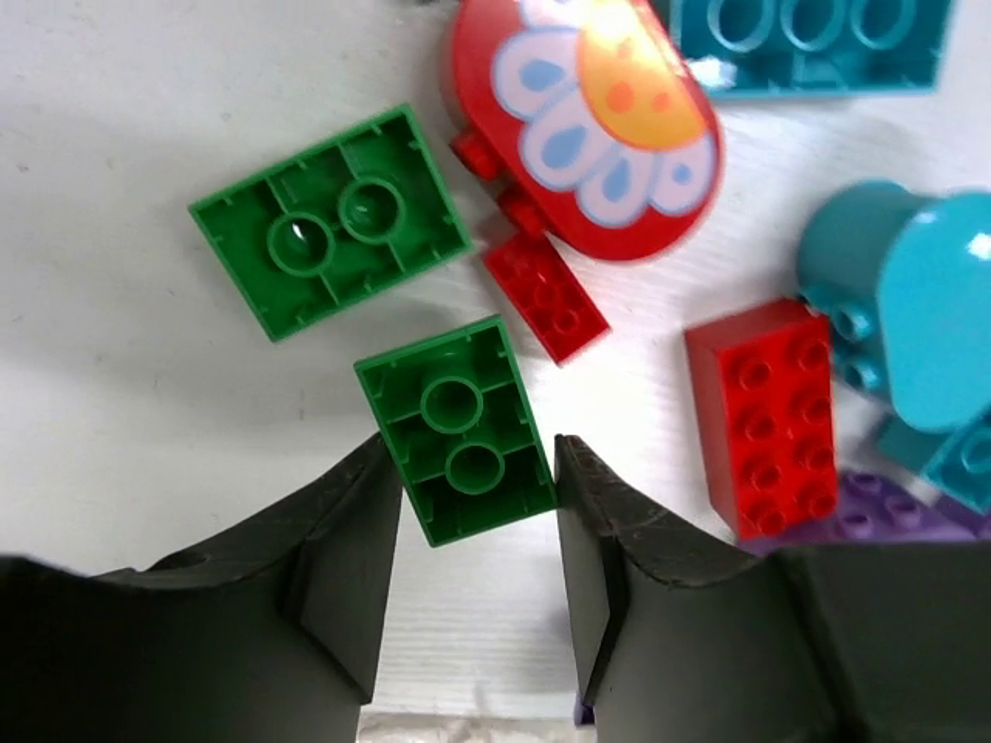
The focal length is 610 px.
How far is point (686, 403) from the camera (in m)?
0.179
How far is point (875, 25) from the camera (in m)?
0.130
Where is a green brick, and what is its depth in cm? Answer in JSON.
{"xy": [349, 217], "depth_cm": 12.4}
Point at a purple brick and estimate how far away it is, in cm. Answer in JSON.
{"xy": [878, 511], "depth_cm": 18.4}
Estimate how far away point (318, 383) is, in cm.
15.7
